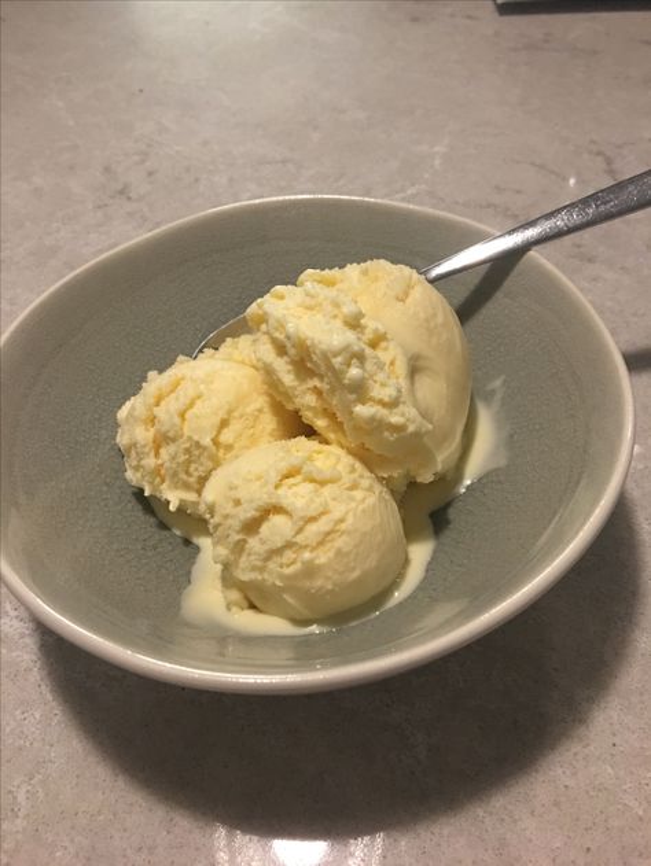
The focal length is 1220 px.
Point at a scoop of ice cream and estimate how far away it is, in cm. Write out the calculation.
Position in the image: (419, 347)
Opposite edges: (370, 262), (460, 449)
Size in the image = √((460 - 370)² + (449 - 262)²) = 208 px
Physical size ≈ 5.2 cm
Distance from the camera = focal length · physical size / size in the image = 1220 · 5.2 / 208 = 30.5 cm
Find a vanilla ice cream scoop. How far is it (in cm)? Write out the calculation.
Position in the image: (370, 365)
Opposite edges: (279, 286), (458, 450)
Size in the image = √((458 - 279)² + (450 - 286)²) = 243 px
Physical size ≈ 5.9 cm
Distance from the camera = focal length · physical size / size in the image = 1220 · 5.9 / 243 = 29.6 cm
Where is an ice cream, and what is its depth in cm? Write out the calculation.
Position in the image: (295, 482)
Opposite edges: (194, 622), (419, 276)
Size in the image = √((419 - 194)² + (622 - 276)²) = 413 px
Physical size ≈ 10.0 cm
Distance from the camera = focal length · physical size / size in the image = 1220 · 10.0 / 413 = 29.5 cm
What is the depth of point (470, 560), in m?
0.289
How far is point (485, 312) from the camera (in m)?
0.331
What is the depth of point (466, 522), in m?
0.301
